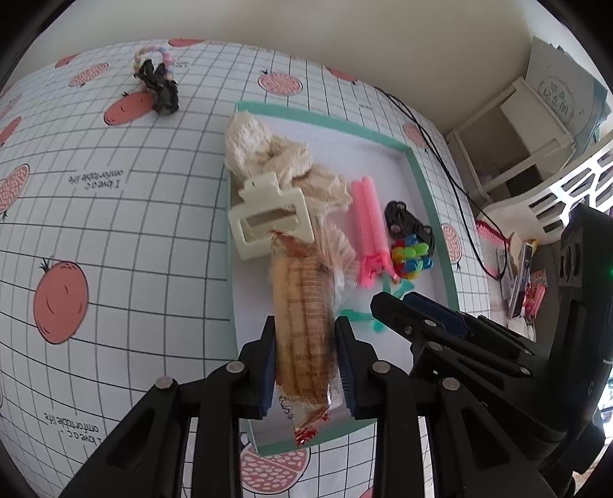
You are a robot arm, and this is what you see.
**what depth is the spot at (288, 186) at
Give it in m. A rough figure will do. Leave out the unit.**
0.16

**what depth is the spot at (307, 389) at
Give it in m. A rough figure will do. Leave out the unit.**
0.09

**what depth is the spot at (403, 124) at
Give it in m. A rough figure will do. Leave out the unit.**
0.34

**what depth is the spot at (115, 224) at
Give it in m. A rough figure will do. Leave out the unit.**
0.14

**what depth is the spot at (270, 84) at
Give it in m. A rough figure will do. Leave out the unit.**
0.24

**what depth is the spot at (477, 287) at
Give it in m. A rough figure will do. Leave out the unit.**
0.30

